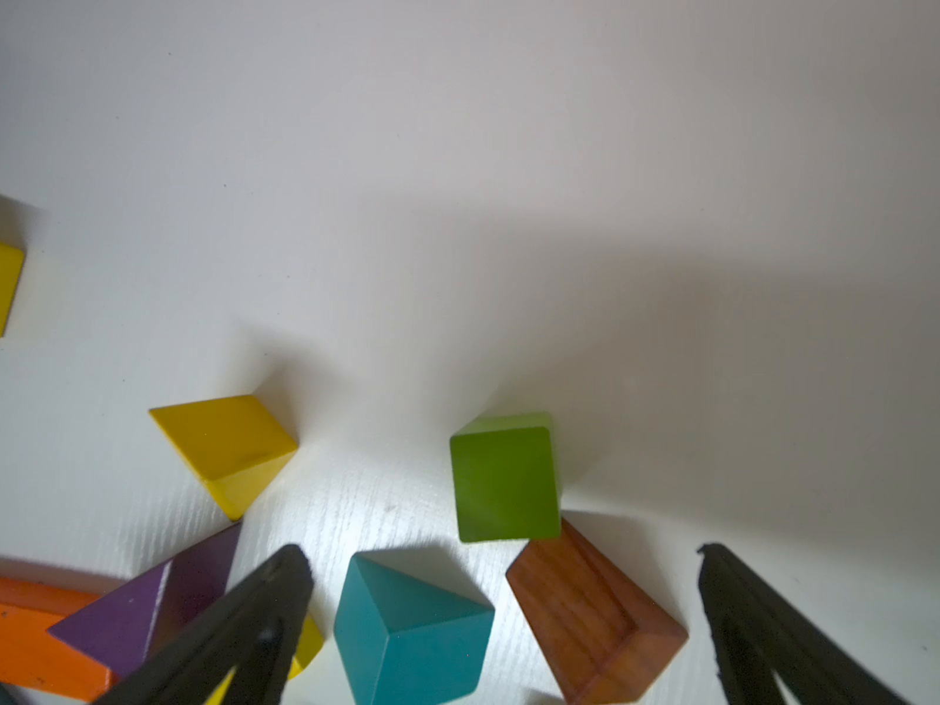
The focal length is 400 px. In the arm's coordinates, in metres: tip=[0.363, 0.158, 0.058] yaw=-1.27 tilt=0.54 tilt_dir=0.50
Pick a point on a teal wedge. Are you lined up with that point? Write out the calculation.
Teal wedge: at (413, 630)
Going straight down, the gripper lands at: (506, 537)
Error right in the picture ≈ -0.030 m
Error up in the picture ≈ -0.030 m
Picture right, in the arm's axes = (cos(yaw), sin(yaw)) = (cos(-1.27), sin(-1.27)) = (0.296, -0.955)
Picture up, in the arm's axes = (-sin(yaw), cos(yaw)) = (0.955, 0.296)
Move = error right × picture right + error up × picture up = -0.030 × (0.296, -0.955) + (-0.030) × (0.955, 0.296) = (-0.038, 0.020) m
Target = tip + move = (0.363, 0.158) + (-0.038, 0.020) = (0.325, 0.178) m
Length of the move = √((-0.038)² + 0.020²) = 0.043 m
Lined up (within 0.02 m)? 0.043 ≥ 0.02, so no
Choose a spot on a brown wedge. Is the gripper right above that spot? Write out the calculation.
Brown wedge: at (596, 615)
Going straight down, the gripper lands at: (506, 537)
Error right in the picture ≈ 0.026 m
Error up in the picture ≈ -0.023 m
Picture right, in the arm's axes = (cos(yaw), sin(yaw)) = (cos(-1.27), sin(-1.27)) = (0.296, -0.955)
Picture up, in the arm's axes = (-sin(yaw), cos(yaw)) = (0.955, 0.296)
Move = error right × picture right + error up × picture up = 0.026 × (0.296, -0.955) + (-0.023) × (0.955, 0.296) = (-0.014, -0.032) m
Target = tip + move = (0.363, 0.158) + (-0.014, -0.032) = (0.349, 0.126) m
Length of the move = √((-0.014)² + (-0.032)²) = 0.035 m
Lined up (within 0.02 m)? 0.035 ≥ 0.02, so no
